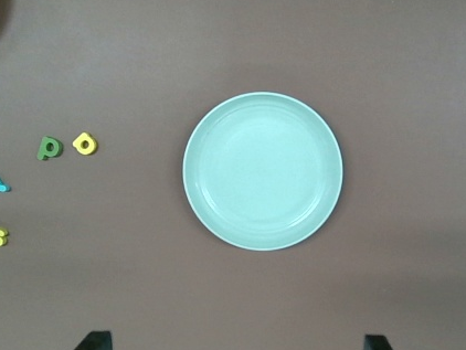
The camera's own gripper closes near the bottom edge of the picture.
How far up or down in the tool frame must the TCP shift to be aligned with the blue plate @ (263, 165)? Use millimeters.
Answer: 44mm up.
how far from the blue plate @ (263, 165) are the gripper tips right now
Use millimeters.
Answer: ~398mm.
